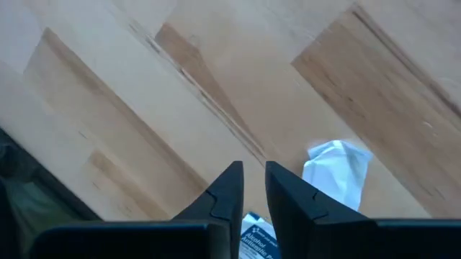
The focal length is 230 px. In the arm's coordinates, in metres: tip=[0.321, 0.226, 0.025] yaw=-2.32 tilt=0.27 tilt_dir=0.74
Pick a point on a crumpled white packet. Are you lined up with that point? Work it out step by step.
Crumpled white packet: at (337, 173)
Spot straight below the gripper: (268, 137)
Error right in the picture ≈ 0.043 m
Error up in the picture ≈ -0.018 m
Picture right, in the arm's axes = (cos(yaw), sin(yaw)) = (cos(-2.32), sin(-2.32)) = (-0.681, -0.732)
Picture up, in the arm's axes = (-sin(yaw), cos(yaw)) = (0.732, -0.681)
Move = error right * picture right + error up * picture up = 0.043 * (-0.681, -0.732) + (-0.018) * (0.732, -0.681) = (-0.042, -0.019) m
Target = tip + move = (0.321, 0.226) + (-0.042, -0.019) = (0.279, 0.207) m
Distance to move = sqrt((-0.042)^2 + (-0.019)^2) = 0.046 m
Lined up (within 0.02 m)? 0.046 >= 0.02, so no
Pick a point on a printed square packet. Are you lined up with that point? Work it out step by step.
Printed square packet: at (258, 241)
Spot straight below the gripper: (268, 137)
Error right in the picture ≈ -0.003 m
Error up in the picture ≈ -0.078 m
Picture right, in the arm's axes = (cos(yaw), sin(yaw)) = (cos(-2.32), sin(-2.32)) = (-0.681, -0.732)
Picture up, in the arm's axes = (-sin(yaw), cos(yaw)) = (0.732, -0.681)
Move = error right * picture right + error up * picture up = -0.003 * (-0.681, -0.732) + (-0.078) * (0.732, -0.681) = (-0.055, 0.055) m
Target = tip + move = (0.321, 0.226) + (-0.055, 0.055) = (0.266, 0.281) m
Distance to move = sqrt((-0.055)^2 + 0.055^2) = 0.078 m
Lined up (within 0.02 m)? 0.078 >= 0.02, so no
